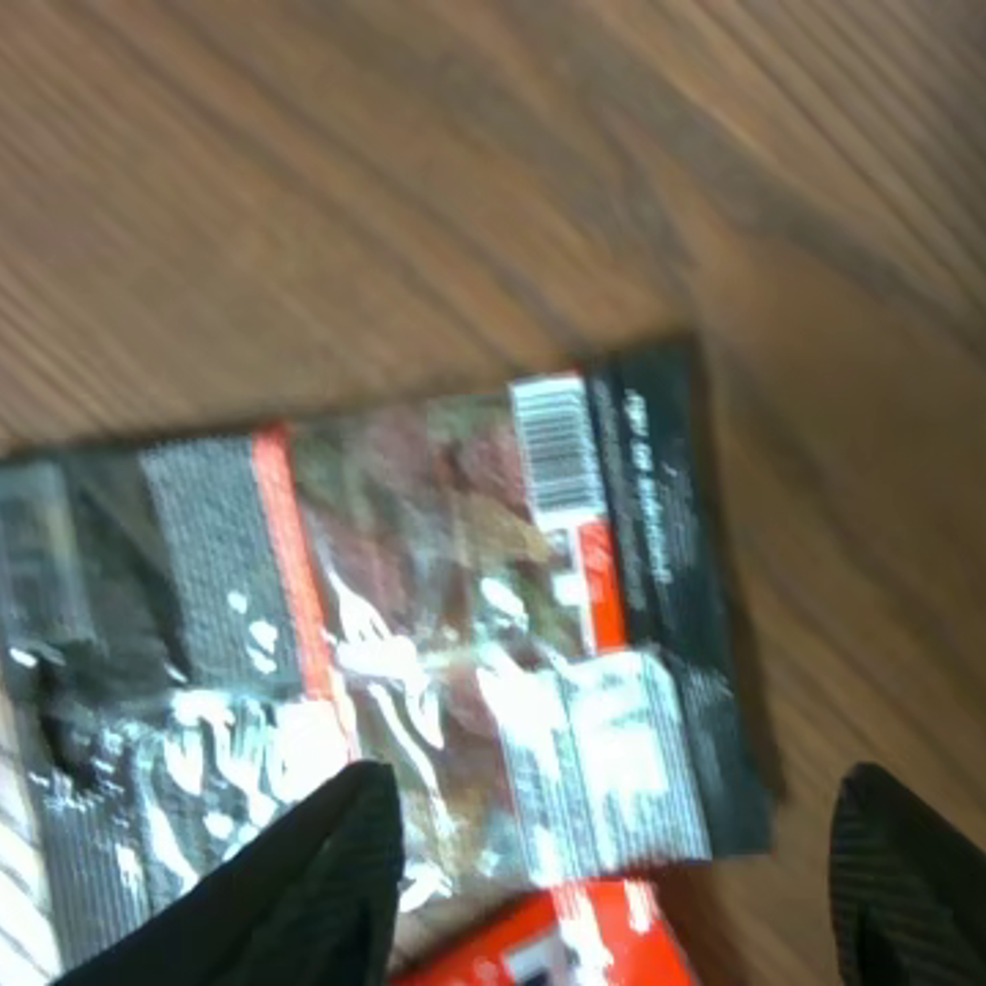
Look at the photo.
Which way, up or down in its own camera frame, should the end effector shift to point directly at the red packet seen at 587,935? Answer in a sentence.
For pointing at the red packet seen at 587,935, the required shift in the wrist image is down.
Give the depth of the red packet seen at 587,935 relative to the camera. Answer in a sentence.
The red packet seen at 587,935 sits 19.5 centimetres from the camera.
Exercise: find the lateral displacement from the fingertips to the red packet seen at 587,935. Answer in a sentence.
For the fingers to line up with the red packet seen at 587,935, the hand should shift 0.4 centimetres to the left.
